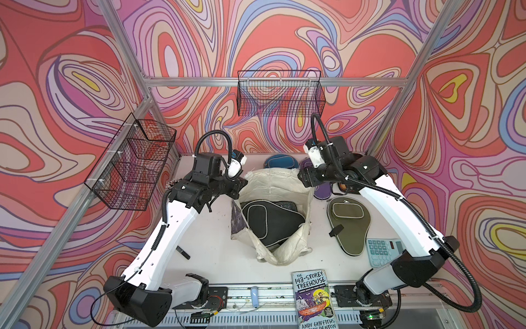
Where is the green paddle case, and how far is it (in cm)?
(344, 210), 98.1 cm
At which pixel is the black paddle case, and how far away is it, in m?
(271, 223), 0.834 m
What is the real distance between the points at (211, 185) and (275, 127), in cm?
67.1
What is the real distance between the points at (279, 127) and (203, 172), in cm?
69.7
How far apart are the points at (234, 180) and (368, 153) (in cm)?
97.0
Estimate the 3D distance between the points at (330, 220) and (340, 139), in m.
0.525
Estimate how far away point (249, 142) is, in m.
1.199
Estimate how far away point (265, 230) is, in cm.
81.0
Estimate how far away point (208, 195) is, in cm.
51.4
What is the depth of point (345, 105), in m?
1.031
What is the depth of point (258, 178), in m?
0.775
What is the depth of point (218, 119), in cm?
107.8
